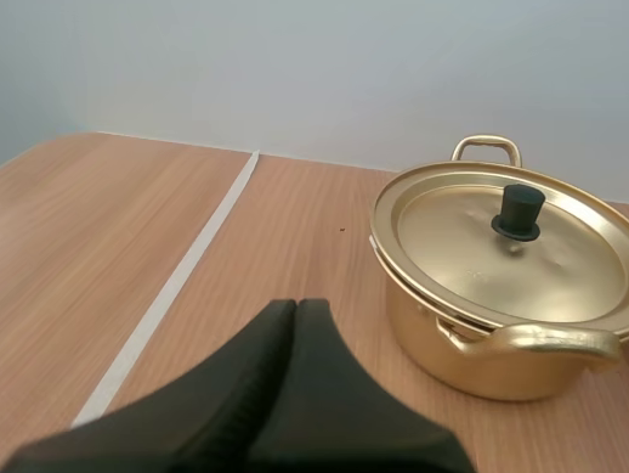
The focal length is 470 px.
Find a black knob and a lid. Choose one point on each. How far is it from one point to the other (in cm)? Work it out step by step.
Black knob: pixel (523, 200), depth ~ 26.1 cm
Lid: pixel (502, 253), depth ~ 26.2 cm
Difference across the image ~ 3.2 cm
Depth difference = 26.2 - 26.1 = 0.1 cm
Straight-line distance = sqrt(difference across the image**2 + depth difference**2) = sqrt(3.2**2 + 0.1**2) = 3.2 cm
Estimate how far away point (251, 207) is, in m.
0.420
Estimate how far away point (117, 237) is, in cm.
36.5
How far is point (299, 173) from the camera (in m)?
0.482
